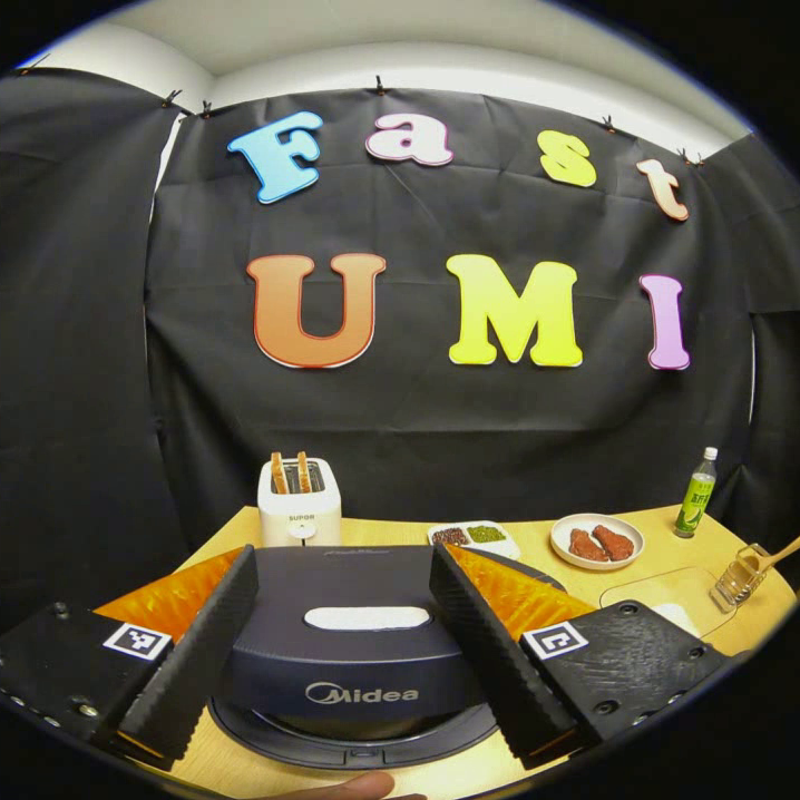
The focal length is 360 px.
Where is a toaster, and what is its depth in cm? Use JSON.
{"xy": [300, 514], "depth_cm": 44.9}
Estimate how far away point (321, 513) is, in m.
0.460
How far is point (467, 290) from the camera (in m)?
0.761
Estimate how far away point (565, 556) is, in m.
0.488
